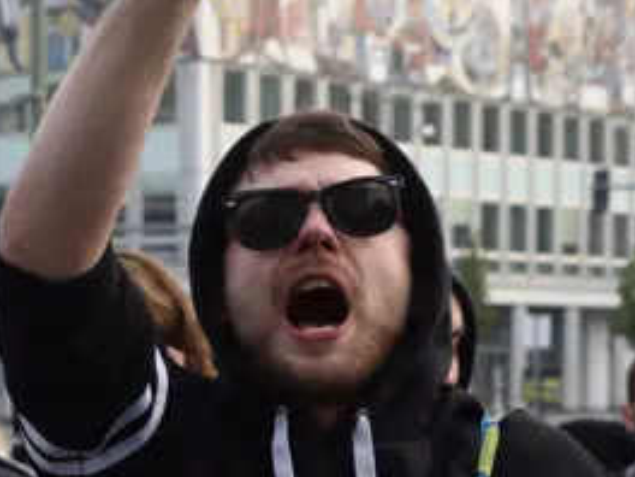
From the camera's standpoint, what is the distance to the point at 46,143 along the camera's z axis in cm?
284

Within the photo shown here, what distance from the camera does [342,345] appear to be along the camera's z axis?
313cm

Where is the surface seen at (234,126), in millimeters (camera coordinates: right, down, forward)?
(-2194, -2963, 61506)

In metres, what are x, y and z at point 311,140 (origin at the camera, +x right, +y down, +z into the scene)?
(-0.01, -0.14, 3.26)

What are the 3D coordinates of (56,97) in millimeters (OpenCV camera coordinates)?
(-323, -175, 2867)

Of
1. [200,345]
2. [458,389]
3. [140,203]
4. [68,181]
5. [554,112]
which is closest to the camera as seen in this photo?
[68,181]

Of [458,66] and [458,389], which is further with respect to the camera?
[458,66]

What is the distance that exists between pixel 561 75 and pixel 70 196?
69.9m

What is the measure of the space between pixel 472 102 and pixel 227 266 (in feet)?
217

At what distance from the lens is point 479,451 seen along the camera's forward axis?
3201 mm

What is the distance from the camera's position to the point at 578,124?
73559mm

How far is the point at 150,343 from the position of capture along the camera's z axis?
119 inches

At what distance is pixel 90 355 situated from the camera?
2901 millimetres

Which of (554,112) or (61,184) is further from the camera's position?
(554,112)

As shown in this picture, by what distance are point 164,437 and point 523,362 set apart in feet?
220

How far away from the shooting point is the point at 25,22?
6212cm

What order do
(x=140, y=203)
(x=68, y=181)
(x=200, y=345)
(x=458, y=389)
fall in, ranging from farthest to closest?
1. (x=140, y=203)
2. (x=200, y=345)
3. (x=458, y=389)
4. (x=68, y=181)

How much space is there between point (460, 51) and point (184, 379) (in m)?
65.3

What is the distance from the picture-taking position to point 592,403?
244ft

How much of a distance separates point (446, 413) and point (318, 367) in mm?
256

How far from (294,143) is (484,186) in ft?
217

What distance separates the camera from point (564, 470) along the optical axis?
3.22 meters

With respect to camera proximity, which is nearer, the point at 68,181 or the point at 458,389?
the point at 68,181
